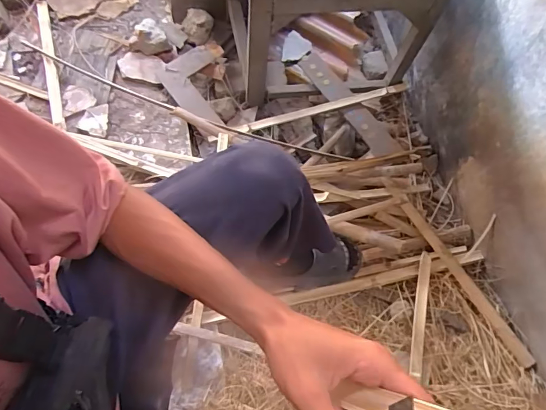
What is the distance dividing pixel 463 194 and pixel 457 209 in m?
0.046

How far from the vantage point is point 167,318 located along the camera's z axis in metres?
0.535

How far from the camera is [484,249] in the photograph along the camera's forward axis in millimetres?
969

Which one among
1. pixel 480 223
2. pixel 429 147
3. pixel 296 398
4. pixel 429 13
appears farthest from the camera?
pixel 429 147

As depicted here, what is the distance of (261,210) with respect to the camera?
1.550 ft

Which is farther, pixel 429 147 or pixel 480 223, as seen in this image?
pixel 429 147

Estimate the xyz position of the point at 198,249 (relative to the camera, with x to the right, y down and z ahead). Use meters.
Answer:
(-0.074, 0.043, 0.406)

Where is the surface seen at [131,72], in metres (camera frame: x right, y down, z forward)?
(-0.398, -0.370, 1.152)

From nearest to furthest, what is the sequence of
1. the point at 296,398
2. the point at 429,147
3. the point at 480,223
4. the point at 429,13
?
the point at 296,398, the point at 429,13, the point at 480,223, the point at 429,147

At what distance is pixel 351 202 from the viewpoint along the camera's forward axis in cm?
101.2

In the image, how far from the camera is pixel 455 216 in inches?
41.39

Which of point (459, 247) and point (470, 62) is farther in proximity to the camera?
point (459, 247)

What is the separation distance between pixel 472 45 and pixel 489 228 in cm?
41.1

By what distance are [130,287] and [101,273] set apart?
0.134 ft

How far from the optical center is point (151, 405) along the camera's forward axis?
65.0 cm

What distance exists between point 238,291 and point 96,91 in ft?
3.192

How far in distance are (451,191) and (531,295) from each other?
30.4 cm

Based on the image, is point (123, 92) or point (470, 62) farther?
point (123, 92)

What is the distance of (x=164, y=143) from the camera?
1.089m

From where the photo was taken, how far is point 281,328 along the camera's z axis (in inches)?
13.31

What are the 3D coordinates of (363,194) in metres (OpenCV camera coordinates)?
(0.225, -0.027, 1.023)

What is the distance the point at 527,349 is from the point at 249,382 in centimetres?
61.0

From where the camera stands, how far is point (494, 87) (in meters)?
0.872
